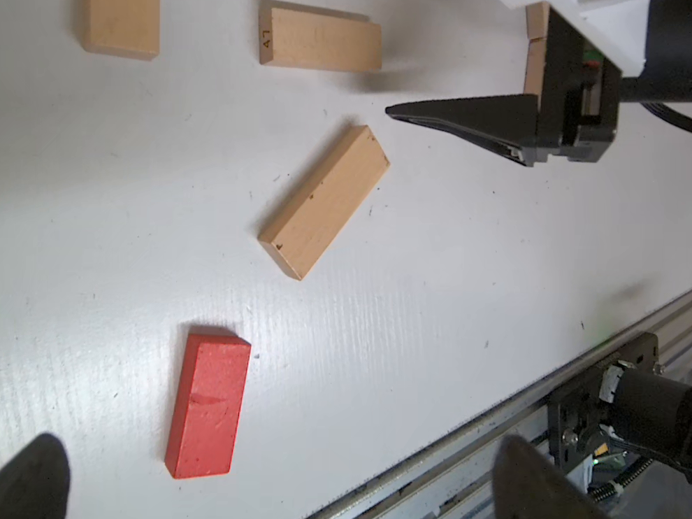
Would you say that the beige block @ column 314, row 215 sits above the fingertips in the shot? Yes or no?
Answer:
yes
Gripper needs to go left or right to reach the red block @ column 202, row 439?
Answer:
left
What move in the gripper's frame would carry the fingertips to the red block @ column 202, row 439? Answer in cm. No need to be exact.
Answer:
left by 4, down by 11 and forward by 9
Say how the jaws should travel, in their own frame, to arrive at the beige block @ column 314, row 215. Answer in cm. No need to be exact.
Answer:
right by 2, down by 3 and forward by 16
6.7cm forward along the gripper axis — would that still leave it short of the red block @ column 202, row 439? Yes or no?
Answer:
yes
